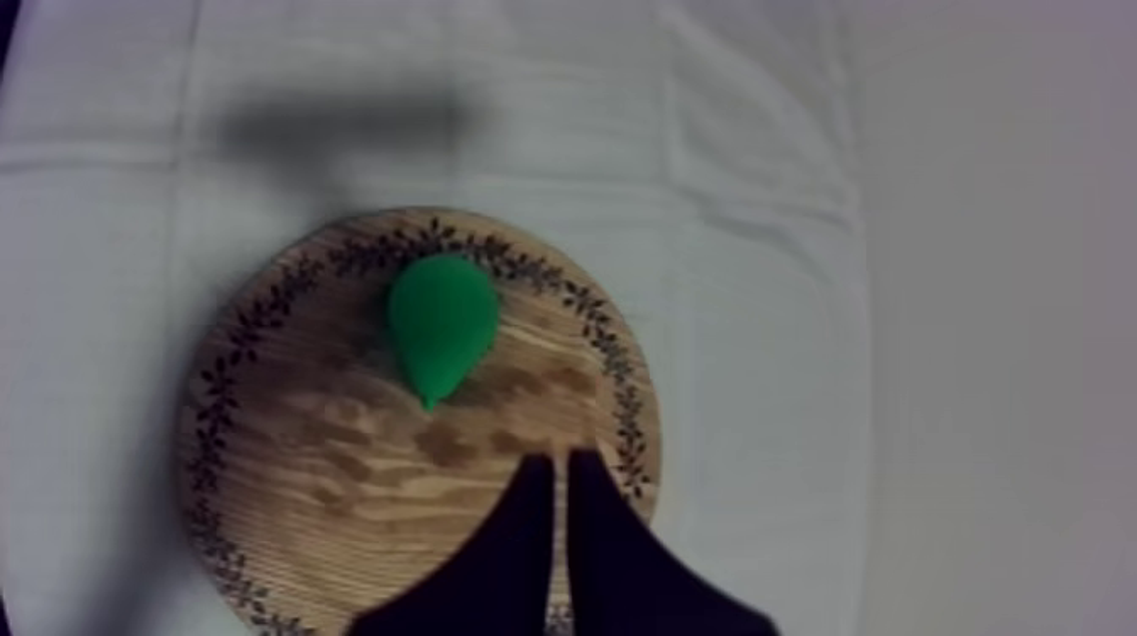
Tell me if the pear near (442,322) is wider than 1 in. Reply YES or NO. YES
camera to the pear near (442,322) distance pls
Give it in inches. 13.2 in
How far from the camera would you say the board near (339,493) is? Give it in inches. 14.0 in
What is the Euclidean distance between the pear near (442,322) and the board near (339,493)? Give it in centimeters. 12.3 cm
